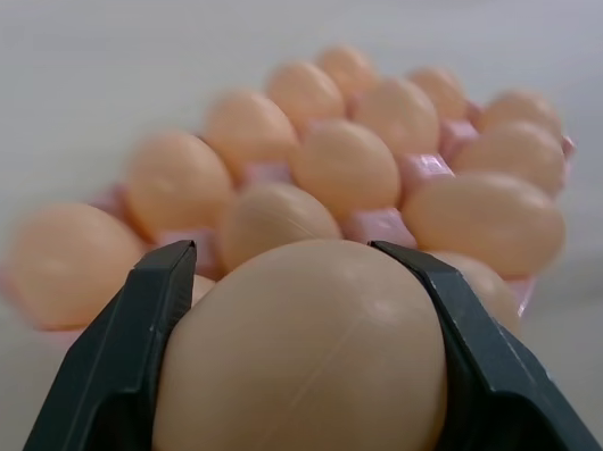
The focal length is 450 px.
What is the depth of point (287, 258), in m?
0.072
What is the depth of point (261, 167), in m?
0.167
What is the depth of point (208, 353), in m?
0.063
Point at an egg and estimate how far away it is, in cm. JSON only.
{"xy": [303, 384], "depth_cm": 5.9}
